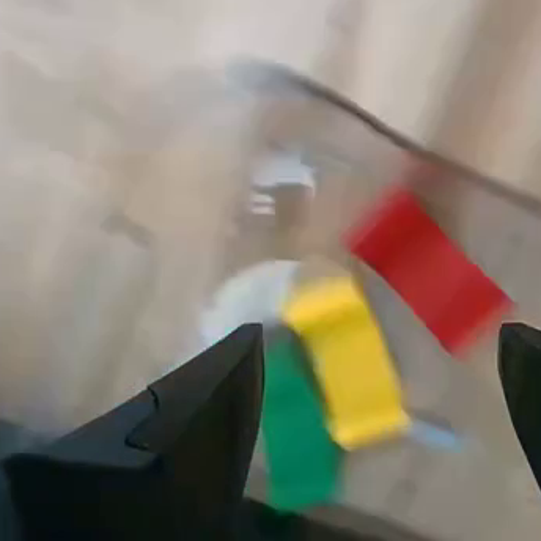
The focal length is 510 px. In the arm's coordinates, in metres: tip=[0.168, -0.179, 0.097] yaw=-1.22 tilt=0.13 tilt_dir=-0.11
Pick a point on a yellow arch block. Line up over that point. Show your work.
Yellow arch block: at (327, 313)
Going straight down, the gripper lands at: (339, 250)
Error right in the image ~ -0.006 m
Error up in the image ~ -0.019 m
Image right, in the arm's axes = (cos(yaw), sin(yaw)) = (cos(-1.22), sin(-1.22)) = (0.344, -0.939)
Image up, in the arm's axes = (-sin(yaw), cos(yaw)) = (0.939, 0.344)
Move = error right * image right + error up * image up = -0.006 * (0.344, -0.939) + (-0.019) * (0.939, 0.344) = (-0.020, -0.001) m
Goal = tip + move = (0.168, -0.179) + (-0.020, -0.001) = (0.148, -0.180) m
Distance to move = sqrt((-0.020)**2 + (-0.001)**2) = 0.02002 m
Already lined up (within 0.02 m)? 0.02002 >= 0.02, so no
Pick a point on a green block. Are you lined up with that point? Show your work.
Green block: at (302, 452)
Going straight down, the gripper lands at: (339, 250)
Error right in the image ~ -0.018 m
Error up in the image ~ -0.083 m
Image right, in the arm's axes = (cos(yaw), sin(yaw)) = (cos(-1.22), sin(-1.22)) = (0.344, -0.939)
Image up, in the arm's axes = (-sin(yaw), cos(yaw)) = (0.939, 0.344)
Move = error right * image right + error up * image up = -0.018 * (0.344, -0.939) + (-0.083) * (0.939, 0.344) = (-0.084, -0.012) m
Goal = tip + move = (0.168, -0.179) + (-0.084, -0.012) = (0.084, -0.191) m
Distance to move = sqrt((-0.084)**2 + (-0.012)**2) = 0.085 m
Lined up (within 0.02 m)? 0.085 >= 0.02, so no
